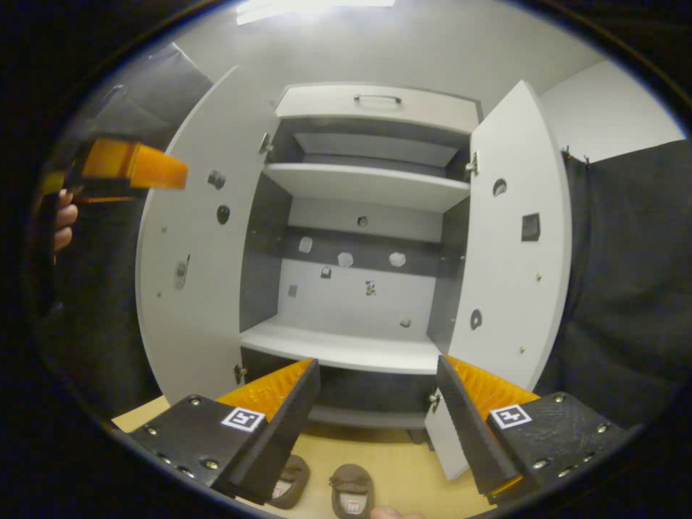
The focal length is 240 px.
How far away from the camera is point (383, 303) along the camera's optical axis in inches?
27.82

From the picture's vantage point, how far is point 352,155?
67.9cm

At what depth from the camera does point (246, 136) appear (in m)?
0.366

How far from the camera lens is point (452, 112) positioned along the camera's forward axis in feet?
1.346

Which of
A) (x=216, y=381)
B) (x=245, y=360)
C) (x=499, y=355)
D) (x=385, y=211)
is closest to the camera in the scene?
(x=499, y=355)

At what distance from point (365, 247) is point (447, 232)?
253 millimetres

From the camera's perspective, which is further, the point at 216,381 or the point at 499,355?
the point at 216,381

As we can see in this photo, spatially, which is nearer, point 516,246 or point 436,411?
point 516,246

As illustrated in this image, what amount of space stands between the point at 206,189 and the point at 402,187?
0.404m

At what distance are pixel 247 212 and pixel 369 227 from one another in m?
0.372

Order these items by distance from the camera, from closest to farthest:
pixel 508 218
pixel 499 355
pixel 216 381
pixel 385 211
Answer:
pixel 499 355, pixel 508 218, pixel 216 381, pixel 385 211

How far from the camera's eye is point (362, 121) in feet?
1.474

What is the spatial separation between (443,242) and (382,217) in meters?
0.208

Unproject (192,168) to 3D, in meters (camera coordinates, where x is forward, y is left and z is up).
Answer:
(0.264, 0.233, 0.152)

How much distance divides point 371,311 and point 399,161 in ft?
1.825

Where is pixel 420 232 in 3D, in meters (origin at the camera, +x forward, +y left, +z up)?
(0.684, -0.229, 0.096)

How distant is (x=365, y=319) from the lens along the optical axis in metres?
0.716

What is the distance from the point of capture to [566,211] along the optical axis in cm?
15.6

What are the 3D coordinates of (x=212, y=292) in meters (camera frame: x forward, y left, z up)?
(0.367, 0.245, -0.064)

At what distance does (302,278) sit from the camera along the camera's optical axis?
2.383 ft

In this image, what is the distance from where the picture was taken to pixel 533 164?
0.204m

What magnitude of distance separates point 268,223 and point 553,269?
1.991 feet

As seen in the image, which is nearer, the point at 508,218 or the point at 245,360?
the point at 508,218
